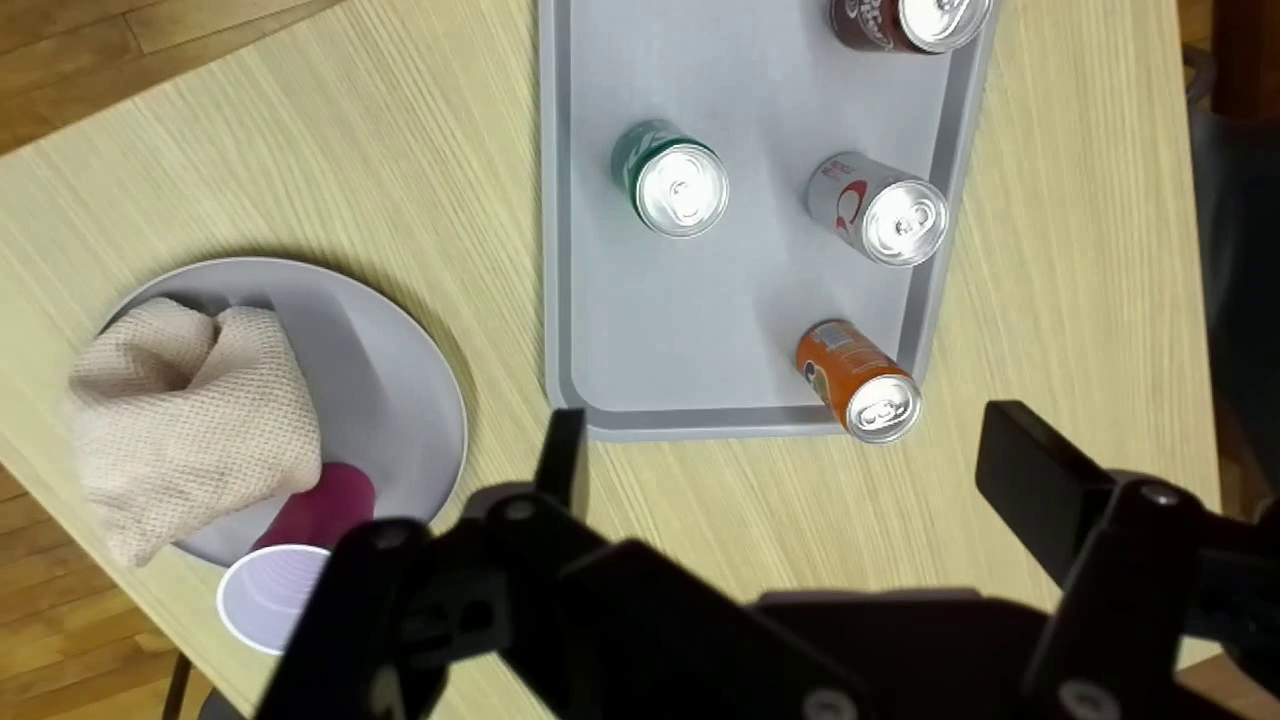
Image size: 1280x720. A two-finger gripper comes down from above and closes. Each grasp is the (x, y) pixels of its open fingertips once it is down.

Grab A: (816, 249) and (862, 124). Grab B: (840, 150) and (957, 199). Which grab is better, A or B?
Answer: B

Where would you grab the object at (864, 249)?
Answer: [[852, 266], [914, 158]]

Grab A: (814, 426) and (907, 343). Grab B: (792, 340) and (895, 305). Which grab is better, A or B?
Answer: A

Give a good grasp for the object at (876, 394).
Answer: [[823, 424], [906, 353]]

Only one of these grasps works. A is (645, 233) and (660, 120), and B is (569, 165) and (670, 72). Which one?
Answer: A

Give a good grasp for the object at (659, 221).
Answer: [[627, 226], [717, 134]]

